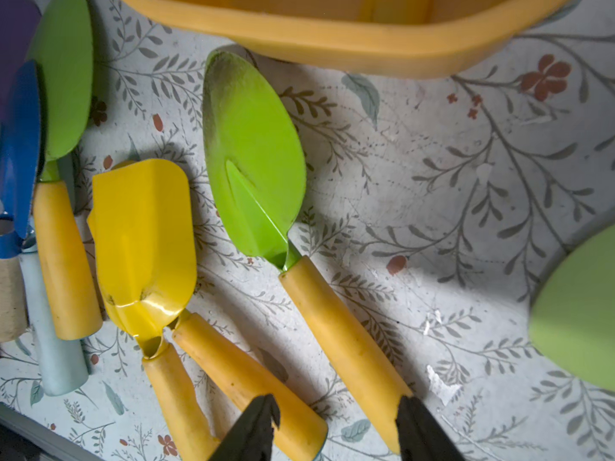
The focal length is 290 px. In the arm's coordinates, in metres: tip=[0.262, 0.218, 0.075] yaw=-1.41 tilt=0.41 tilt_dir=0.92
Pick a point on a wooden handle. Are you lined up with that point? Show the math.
Wooden handle: at (375, 385)
Spot straight below the gripper: (367, 345)
Error right in the picture ≈ 0.004 m
Error up in the picture ≈ -0.017 m
Picture right, in the arm's axes = (cos(yaw), sin(yaw)) = (cos(-1.41), sin(-1.41)) = (0.160, -0.987)
Picture up, in the arm's axes = (-sin(yaw), cos(yaw)) = (0.987, 0.160)
Move = error right × picture right + error up × picture up = 0.004 × (0.160, -0.987) + (-0.017) × (0.987, 0.160) = (-0.016, -0.007) m
Target = tip + move = (0.262, 0.218) + (-0.016, -0.007) = (0.246, 0.211) m
Length of the move = √((-0.016)² + (-0.007)²) = 0.017 m
Lined up (within 0.02 m)? 0.017 < 0.02, so yes
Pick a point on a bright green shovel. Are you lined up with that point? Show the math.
Bright green shovel: at (61, 44)
Spot straight below the gripper: (367, 345)
Error right in the picture ≈ -0.179 m
Error up in the picture ≈ 0.142 m
Picture right, in the arm's axes = (cos(yaw), sin(yaw)) = (cos(-1.41), sin(-1.41)) = (0.160, -0.987)
Picture up, in the arm's axes = (-sin(yaw), cos(yaw)) = (0.987, 0.160)
Move = error right × picture right + error up × picture up = -0.179 × (0.160, -0.987) + 0.142 × (0.987, 0.160) = (0.112, 0.199) m
Target = tip + move = (0.262, 0.218) + (0.112, 0.199) = (0.374, 0.417) m
Length of the move = √(0.112² + 0.199²) = 0.228 m
Lined up (within 0.02 m)? 0.228 ≥ 0.02, so no
